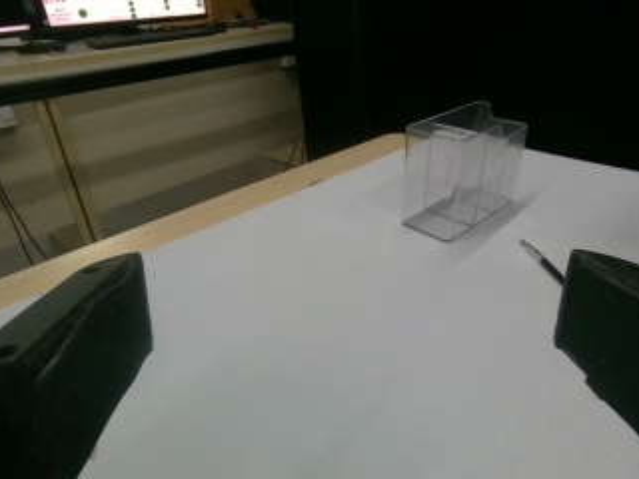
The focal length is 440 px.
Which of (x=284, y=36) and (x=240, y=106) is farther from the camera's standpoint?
(x=240, y=106)

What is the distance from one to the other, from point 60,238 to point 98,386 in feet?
5.30

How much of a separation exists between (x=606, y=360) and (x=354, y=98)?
1262 mm

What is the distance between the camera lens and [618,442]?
23.2 centimetres

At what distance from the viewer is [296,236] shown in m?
0.43

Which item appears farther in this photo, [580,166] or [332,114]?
[332,114]

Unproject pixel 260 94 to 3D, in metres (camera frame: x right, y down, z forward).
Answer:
(-0.244, -0.596, 1.779)

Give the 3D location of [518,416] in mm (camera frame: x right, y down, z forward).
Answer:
(113, 101, 248)

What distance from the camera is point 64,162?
1321 millimetres

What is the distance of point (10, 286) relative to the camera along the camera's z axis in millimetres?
411

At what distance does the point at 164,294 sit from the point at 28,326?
12.23 inches

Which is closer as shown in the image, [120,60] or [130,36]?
[120,60]

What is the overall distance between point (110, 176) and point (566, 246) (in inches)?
55.93

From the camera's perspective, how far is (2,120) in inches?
45.76

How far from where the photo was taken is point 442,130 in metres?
0.40

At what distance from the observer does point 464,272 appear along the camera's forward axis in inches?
14.53

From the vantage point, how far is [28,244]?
1.34 metres

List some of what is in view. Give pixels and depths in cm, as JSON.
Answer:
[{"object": "organizer", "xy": [462, 170], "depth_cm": 37.9}]
